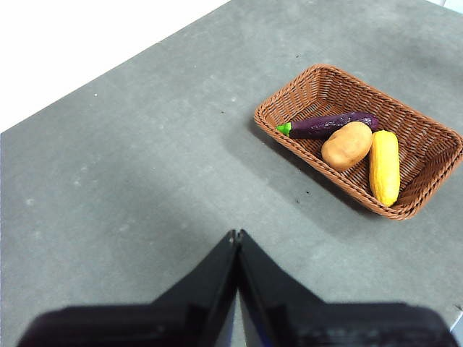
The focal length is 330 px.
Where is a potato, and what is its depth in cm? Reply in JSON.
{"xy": [346, 144], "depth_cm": 50.3}
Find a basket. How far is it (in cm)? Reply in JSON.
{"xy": [428, 137], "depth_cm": 52.7}
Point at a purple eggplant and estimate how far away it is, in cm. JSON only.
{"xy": [333, 124], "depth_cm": 55.0}
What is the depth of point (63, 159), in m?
0.621
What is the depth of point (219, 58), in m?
0.762
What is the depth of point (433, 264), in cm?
46.4
